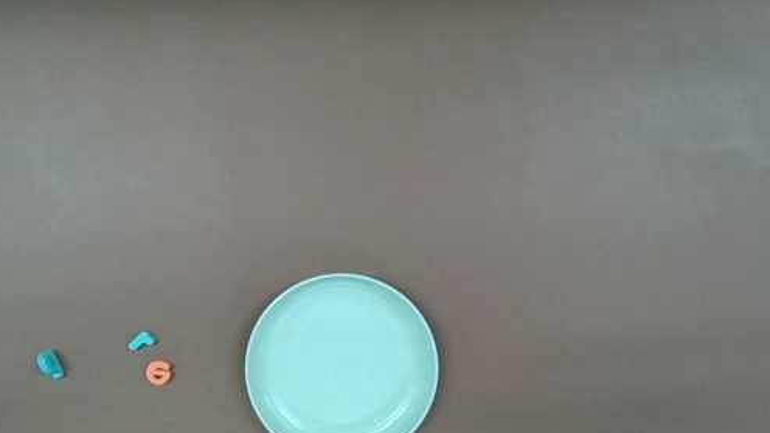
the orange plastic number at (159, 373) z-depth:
25 inches
